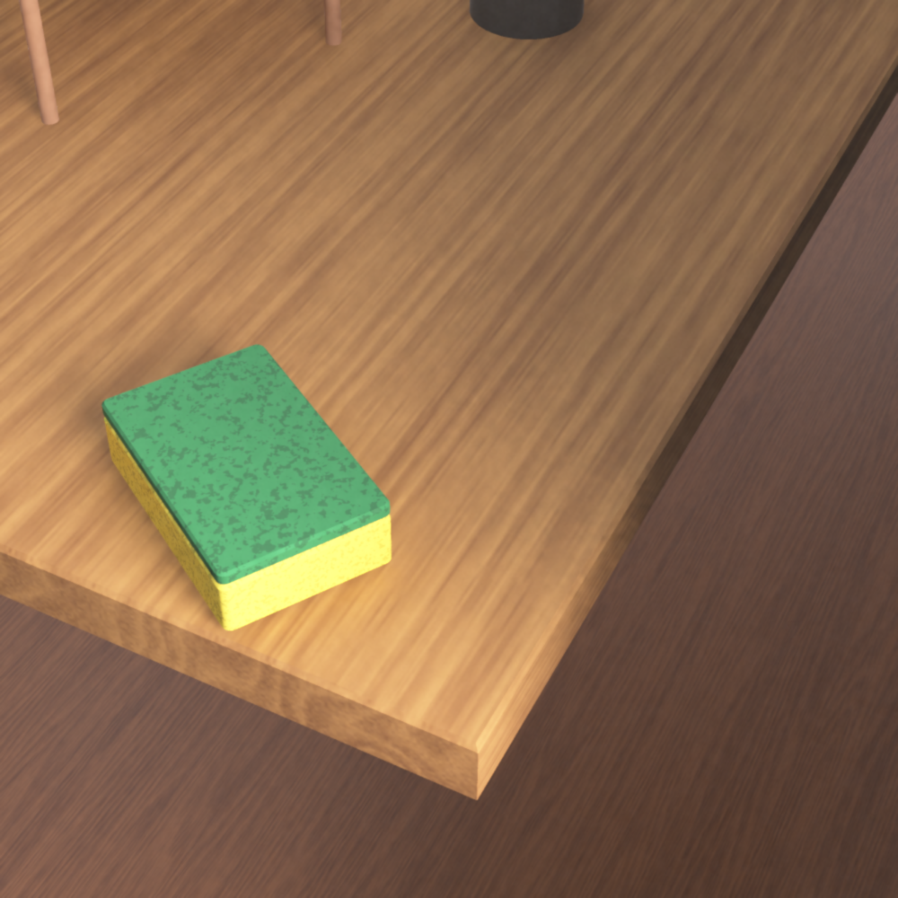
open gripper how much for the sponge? 2.8 in
